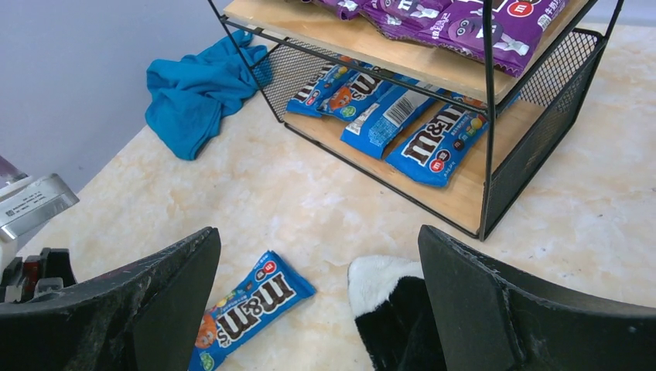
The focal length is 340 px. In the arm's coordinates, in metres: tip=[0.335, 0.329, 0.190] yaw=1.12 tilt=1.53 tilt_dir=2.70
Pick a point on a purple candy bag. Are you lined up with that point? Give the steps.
Purple candy bag: pixel (522, 17)
Where the gripper would land if it went straight down: (383, 325)
Offset right in the image ≈ 0.113 m
Offset up in the image ≈ 0.096 m
Image right, in the arm's axes = (cos(yaw), sin(yaw)) = (cos(1.12), sin(1.12)) = (0.436, 0.900)
Image up, in the arm's axes = (-sin(yaw), cos(yaw)) = (-0.900, 0.436)
Move = offset right × image right + offset up × image up = 0.113 × (0.436, 0.900) + 0.096 × (-0.900, 0.436) = (-0.037, 0.144) m
New position = tip + move = (0.335, 0.329) + (-0.037, 0.144) = (0.298, 0.473) m
Length of the move = √((-0.037)² + 0.144²) = 0.149 m
Lined up (within 0.02 m)? 0.149 ≥ 0.02, so no
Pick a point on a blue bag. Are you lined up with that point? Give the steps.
Blue bag: pixel (274, 287)
Where the gripper would land if it went straight down: (383, 325)
Offset right in the image ≈ -0.098 m
Offset up in the image ≈ 0.042 m
Image right, in the arm's axes = (cos(yaw), sin(yaw)) = (cos(1.12), sin(1.12)) = (0.436, 0.900)
Image up, in the arm's axes = (-sin(yaw), cos(yaw)) = (-0.900, 0.436)
Move = offset right × image right + offset up × image up = -0.098 × (0.436, 0.900) + 0.042 × (-0.900, 0.436) = (-0.081, -0.070) m
New position = tip + move = (0.335, 0.329) + (-0.081, -0.070) = (0.254, 0.259) m
Length of the move = √((-0.081)² + (-0.070)²) = 0.107 m
Lined up (within 0.02 m)? 0.107 ≥ 0.02, so no
